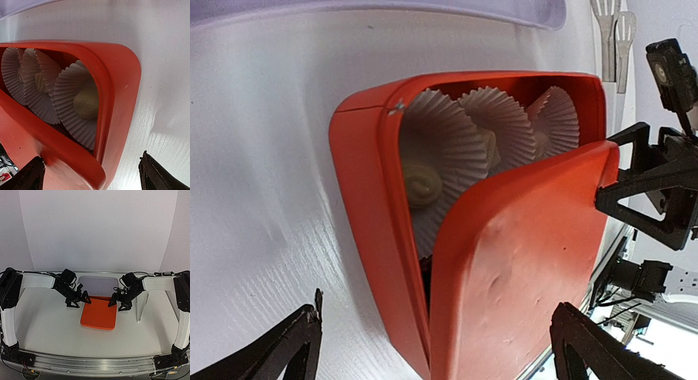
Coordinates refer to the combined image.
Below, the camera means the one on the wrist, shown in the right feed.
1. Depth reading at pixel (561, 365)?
Around 7.9 cm.
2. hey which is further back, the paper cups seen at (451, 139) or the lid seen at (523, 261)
The paper cups.
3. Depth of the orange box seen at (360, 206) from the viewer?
Around 10.8 cm.
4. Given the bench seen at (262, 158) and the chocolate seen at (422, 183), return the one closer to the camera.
The bench.
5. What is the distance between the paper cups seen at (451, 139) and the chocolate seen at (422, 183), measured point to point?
Around 2.7 cm.
